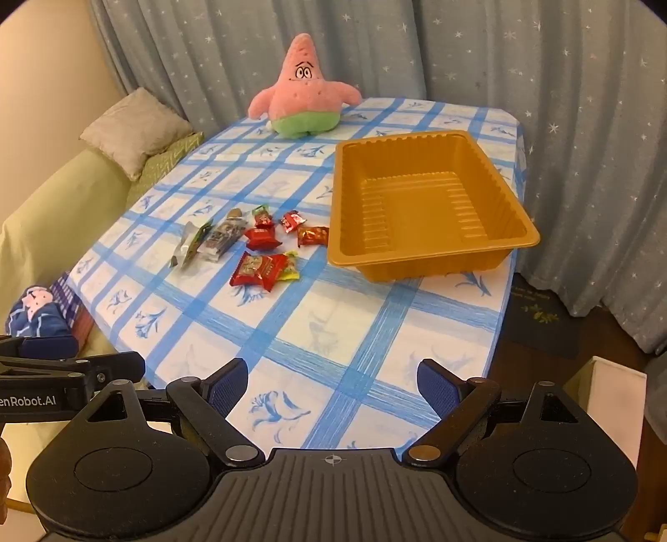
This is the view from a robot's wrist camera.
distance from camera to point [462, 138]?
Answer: Approx. 42.0 cm
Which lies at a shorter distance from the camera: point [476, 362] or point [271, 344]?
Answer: Point [476, 362]
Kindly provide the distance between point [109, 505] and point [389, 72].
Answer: Approx. 95.1 cm
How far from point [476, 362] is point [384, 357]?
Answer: Approx. 8.9 cm
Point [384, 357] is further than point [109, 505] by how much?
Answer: Approx. 25.7 cm
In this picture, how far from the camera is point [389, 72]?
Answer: Approx. 70.8 cm
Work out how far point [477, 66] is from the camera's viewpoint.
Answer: Approx. 62.2 cm
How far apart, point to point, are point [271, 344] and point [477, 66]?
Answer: Approx. 86.2 cm
